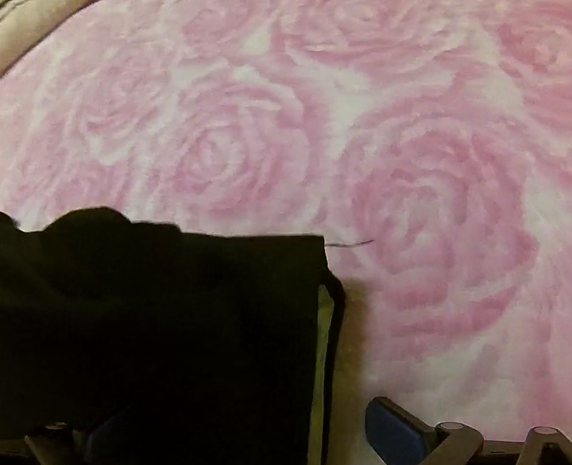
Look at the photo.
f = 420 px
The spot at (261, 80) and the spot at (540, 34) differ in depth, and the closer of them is the spot at (540, 34).
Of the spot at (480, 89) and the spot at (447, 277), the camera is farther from the spot at (480, 89).
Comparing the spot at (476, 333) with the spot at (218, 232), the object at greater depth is the spot at (218, 232).
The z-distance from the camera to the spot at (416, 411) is 13.8cm.
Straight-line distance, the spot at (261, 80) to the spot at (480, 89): 13.1cm.
